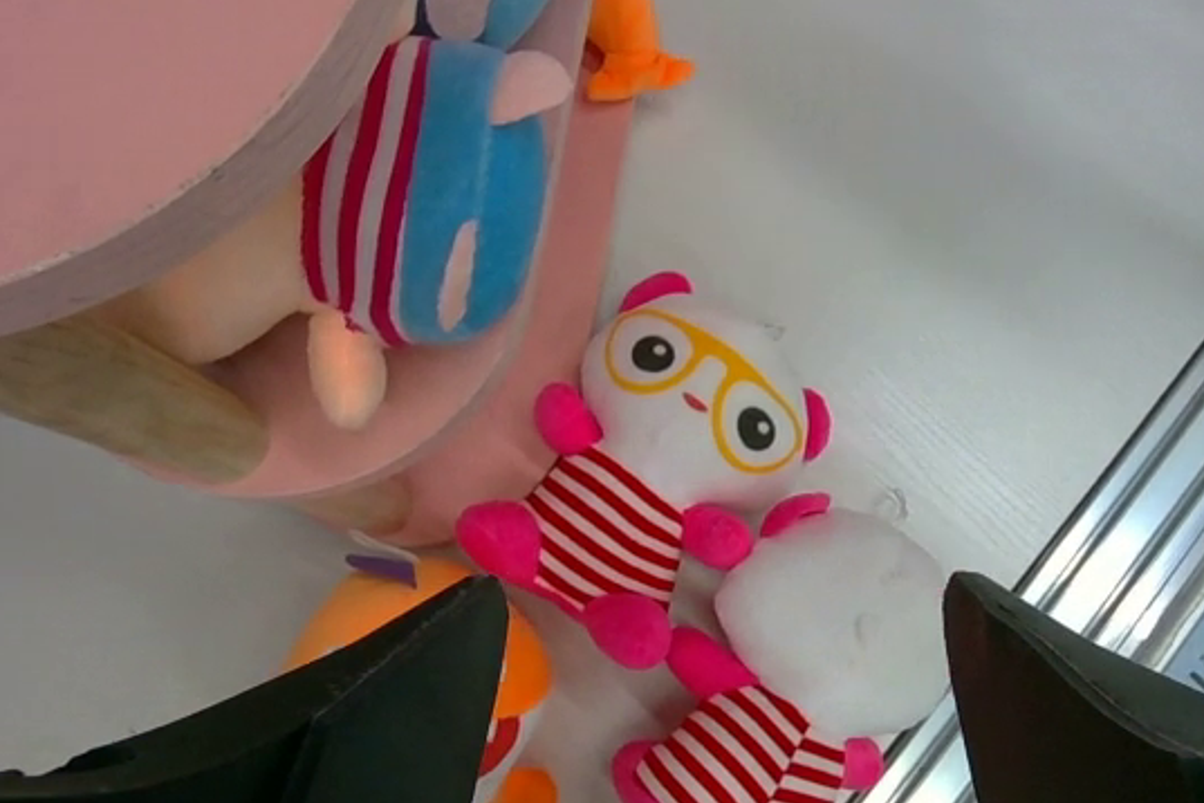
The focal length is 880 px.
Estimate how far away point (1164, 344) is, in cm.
52.8
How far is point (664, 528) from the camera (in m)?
0.433
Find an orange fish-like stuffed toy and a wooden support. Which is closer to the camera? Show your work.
Orange fish-like stuffed toy: at (512, 792), depth ≈ 43.8 cm
Wooden support: at (79, 377), depth ≈ 19.9 cm
Depths: 19.9 < 43.8
Answer: wooden support
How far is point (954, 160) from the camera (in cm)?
53.8
